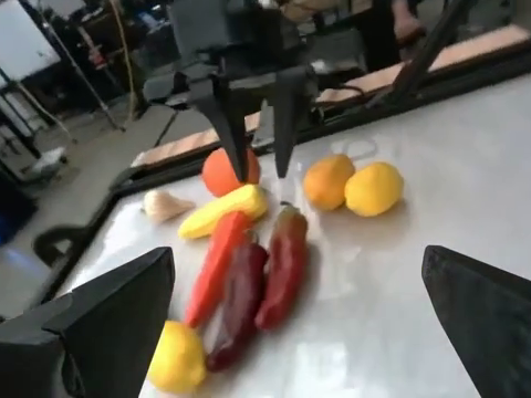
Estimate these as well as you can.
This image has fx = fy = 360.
Which sideways direction should the gripper take to stay clear of the yellow lemon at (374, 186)? Answer in JSON.
Answer:
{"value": "left"}
is the yellow long vegetable on the right or left of the robot hand in this shot? Answer in JSON.
Answer:
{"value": "left"}
Would reaching the orange round fruit at (221, 181) require the gripper fingertips to move farther than 20 centimetres in a straight line? Answer in JSON.
Answer:
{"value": true}
Horizontally in the photo, is the path from the yellow lemon to the red pepper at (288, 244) to the right or to the left? Answer in JSON.
Answer:
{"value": "left"}
